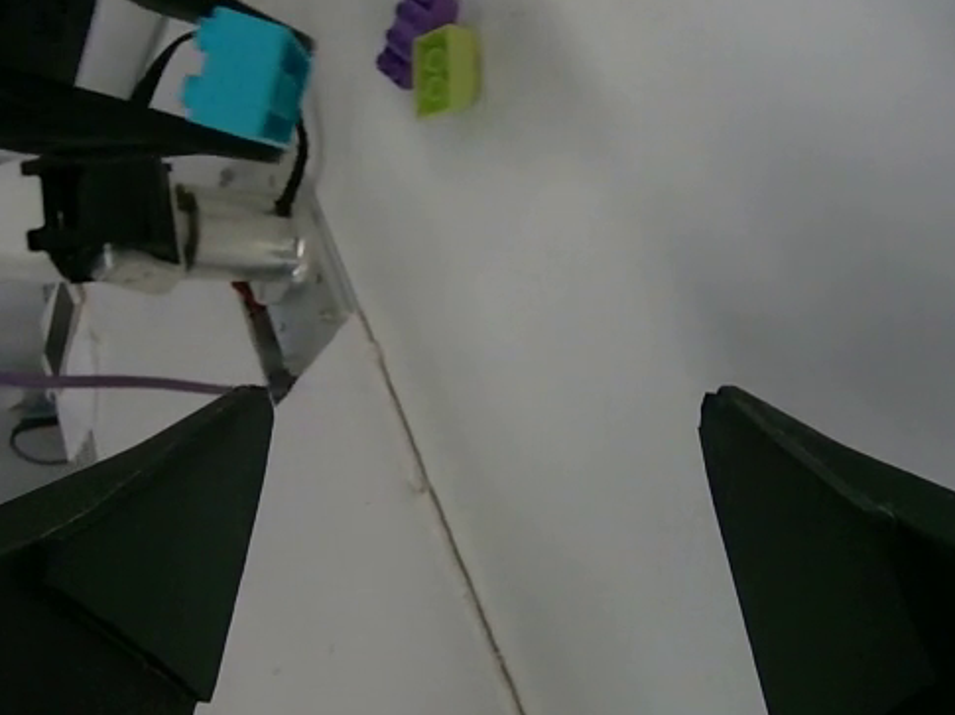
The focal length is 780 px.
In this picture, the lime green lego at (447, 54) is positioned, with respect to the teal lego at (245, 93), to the right.
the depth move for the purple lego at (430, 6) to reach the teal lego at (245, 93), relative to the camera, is closer
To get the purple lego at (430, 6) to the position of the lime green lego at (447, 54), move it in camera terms 1.1 cm to the right, 3.3 cm down and 1.8 cm back.
